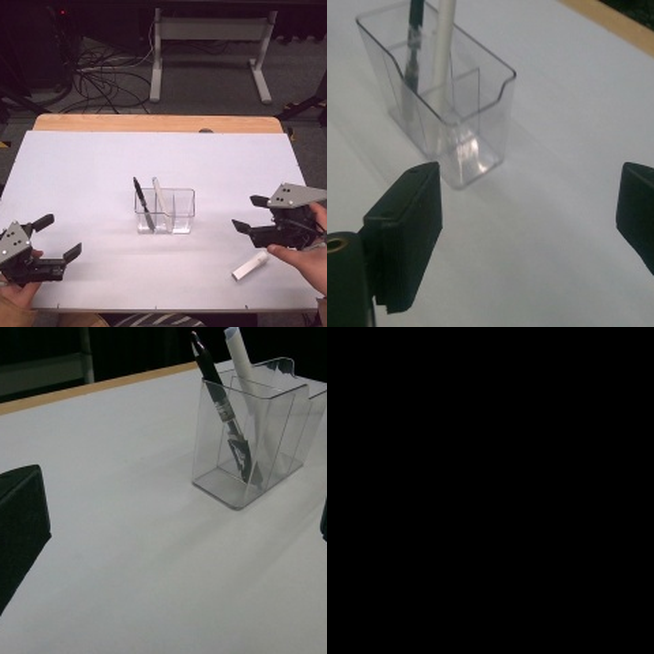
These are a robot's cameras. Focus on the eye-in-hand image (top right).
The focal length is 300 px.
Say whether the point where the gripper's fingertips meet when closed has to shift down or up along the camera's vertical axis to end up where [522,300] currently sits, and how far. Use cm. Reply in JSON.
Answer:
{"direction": "down", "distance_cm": 9.1}

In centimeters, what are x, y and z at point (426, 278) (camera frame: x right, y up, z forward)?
(-4.7, -8.5, 21.9)

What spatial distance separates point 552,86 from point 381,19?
0.199 metres

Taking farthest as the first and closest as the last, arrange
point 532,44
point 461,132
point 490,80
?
point 532,44 > point 490,80 > point 461,132

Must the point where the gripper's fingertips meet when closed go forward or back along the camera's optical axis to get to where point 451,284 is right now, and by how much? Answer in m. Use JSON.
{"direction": "forward", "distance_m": 0.106}

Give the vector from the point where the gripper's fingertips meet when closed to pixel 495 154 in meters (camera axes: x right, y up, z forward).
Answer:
(-0.007, 0.017, 0.155)

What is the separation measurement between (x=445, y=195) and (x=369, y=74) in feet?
0.614

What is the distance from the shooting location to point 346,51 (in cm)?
36.9

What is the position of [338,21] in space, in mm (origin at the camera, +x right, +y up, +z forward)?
(-207, 194, 405)

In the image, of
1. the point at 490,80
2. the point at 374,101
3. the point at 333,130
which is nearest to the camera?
the point at 490,80

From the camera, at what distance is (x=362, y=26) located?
0.743 feet

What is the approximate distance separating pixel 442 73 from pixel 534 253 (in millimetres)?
165

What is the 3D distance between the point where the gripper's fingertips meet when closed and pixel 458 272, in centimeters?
13.8

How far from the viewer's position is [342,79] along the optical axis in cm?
33.8

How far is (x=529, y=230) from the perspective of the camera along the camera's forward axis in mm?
245

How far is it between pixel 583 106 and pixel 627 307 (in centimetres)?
21.1

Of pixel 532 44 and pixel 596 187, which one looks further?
pixel 532 44

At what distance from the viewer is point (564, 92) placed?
0.350m

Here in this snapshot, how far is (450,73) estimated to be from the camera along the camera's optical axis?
26.6 cm

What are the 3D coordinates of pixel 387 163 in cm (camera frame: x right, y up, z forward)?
(-9.5, 0.1, 27.6)

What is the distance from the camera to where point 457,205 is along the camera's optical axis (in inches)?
10.04

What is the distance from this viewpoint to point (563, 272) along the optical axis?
0.743 ft

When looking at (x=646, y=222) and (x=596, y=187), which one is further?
(x=596, y=187)

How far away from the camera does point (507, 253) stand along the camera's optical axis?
0.764 feet

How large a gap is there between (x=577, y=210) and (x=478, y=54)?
15.5cm

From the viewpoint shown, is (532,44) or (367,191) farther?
(532,44)
